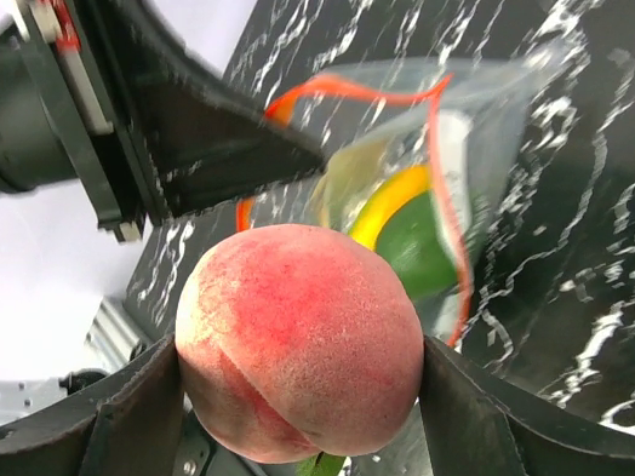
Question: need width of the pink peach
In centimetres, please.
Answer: 6.5 centimeters.

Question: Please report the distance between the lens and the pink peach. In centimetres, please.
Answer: 11.3 centimeters.

